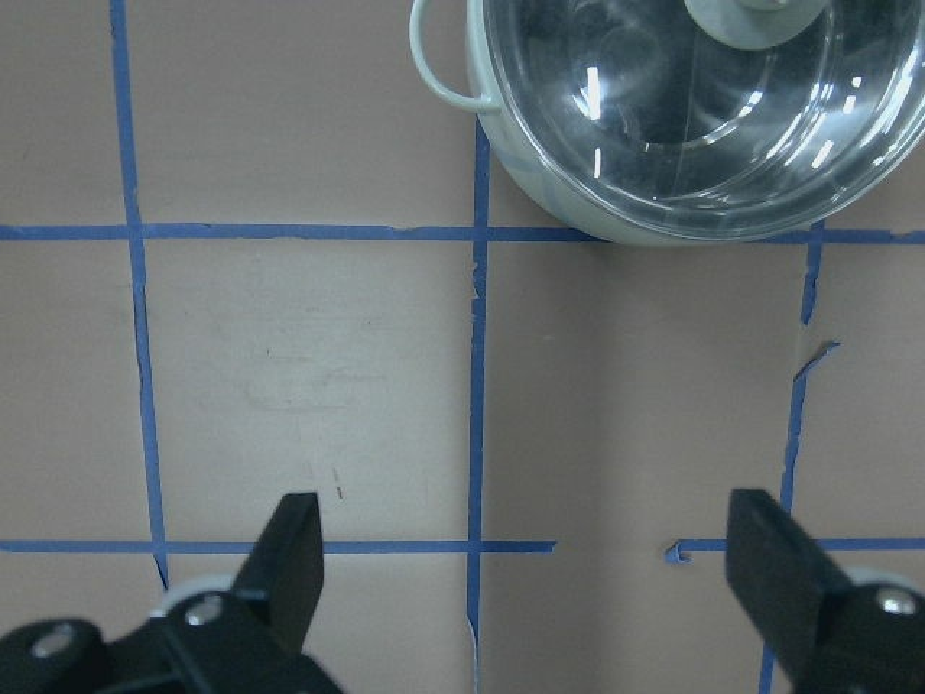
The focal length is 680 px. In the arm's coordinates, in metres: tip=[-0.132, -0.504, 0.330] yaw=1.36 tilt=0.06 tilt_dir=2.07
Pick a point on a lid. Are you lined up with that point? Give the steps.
Lid: at (695, 136)
Where the gripper would land: (478, 323)
Gap right in the image ≈ 0.134 m
Gap up in the image ≈ 0.121 m
Image right, in the arm's axes = (cos(yaw), sin(yaw)) = (cos(1.36), sin(1.36)) = (0.209, 0.978)
Image up, in the arm's axes = (-sin(yaw), cos(yaw)) = (-0.978, 0.209)
Move = gap right · image right + gap up · image up = 0.134 · (0.209, 0.978) + 0.121 · (-0.978, 0.209) = (-0.090, 0.156) m
Target = tip + move = (-0.132, -0.504) + (-0.090, 0.156) = (-0.222, -0.348) m
Distance to move = √((-0.090)² + 0.156²) = 0.180 m
Lined up (within 0.02 m)? 0.180 ≥ 0.02, so no
